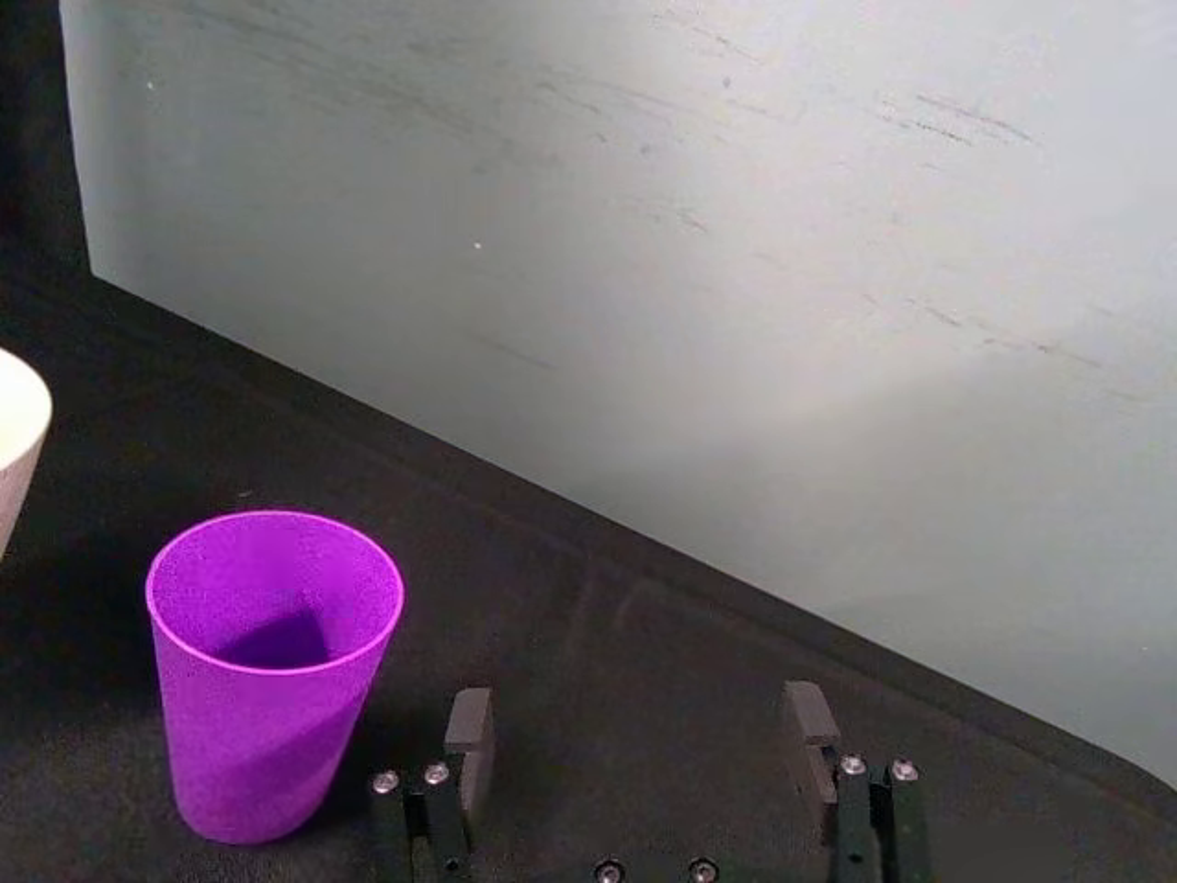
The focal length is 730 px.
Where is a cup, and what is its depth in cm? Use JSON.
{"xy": [271, 674], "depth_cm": 16.6}
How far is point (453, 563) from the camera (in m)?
0.364
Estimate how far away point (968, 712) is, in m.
0.375
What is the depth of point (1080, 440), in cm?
61.1
